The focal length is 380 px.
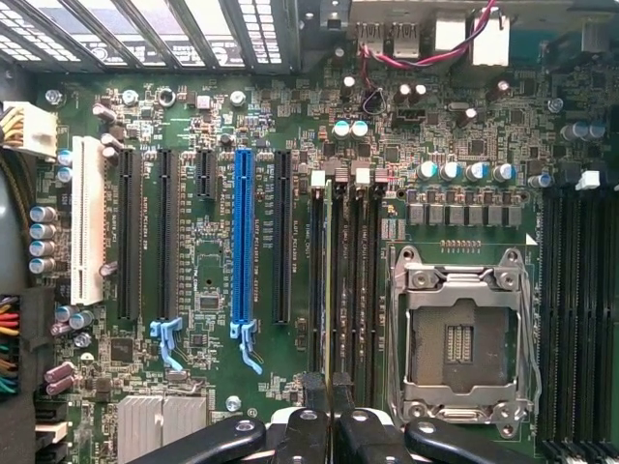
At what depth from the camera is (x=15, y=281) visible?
0.200 metres

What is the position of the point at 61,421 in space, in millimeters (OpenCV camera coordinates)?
(-136, 102, 206)

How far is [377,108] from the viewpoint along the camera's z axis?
0.203 meters

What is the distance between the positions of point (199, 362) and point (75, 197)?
10.7 centimetres

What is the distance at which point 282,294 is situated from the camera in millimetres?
198

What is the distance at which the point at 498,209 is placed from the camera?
0.199 meters

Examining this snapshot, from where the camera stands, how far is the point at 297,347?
0.206 metres

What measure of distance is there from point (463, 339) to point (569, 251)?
0.241ft

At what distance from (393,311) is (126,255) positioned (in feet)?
0.468

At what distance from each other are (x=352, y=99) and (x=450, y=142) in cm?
5.8

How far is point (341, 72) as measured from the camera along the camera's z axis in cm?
20.4

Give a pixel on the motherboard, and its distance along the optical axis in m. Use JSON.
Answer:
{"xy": [213, 279], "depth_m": 0.206}

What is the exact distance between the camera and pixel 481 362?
0.203 m

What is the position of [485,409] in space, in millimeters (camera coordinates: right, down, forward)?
(94, 93, 202)

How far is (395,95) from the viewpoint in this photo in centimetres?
19.9
